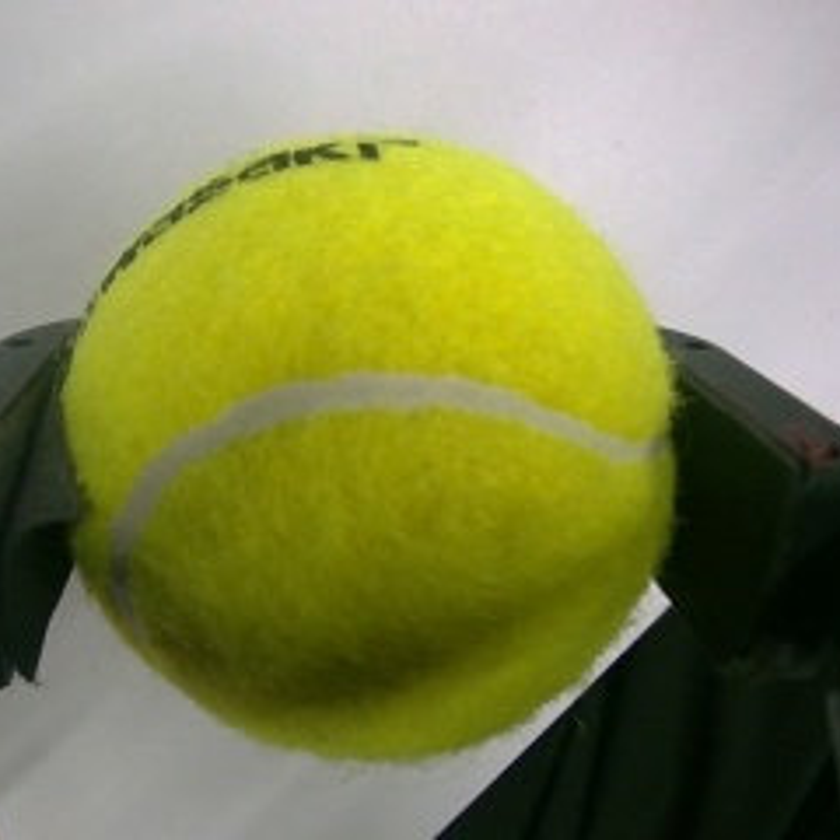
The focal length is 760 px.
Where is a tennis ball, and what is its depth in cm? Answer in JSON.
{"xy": [369, 383], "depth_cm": 5.5}
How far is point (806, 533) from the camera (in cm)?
6.2
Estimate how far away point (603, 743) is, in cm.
24.0
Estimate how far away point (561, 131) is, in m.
0.162
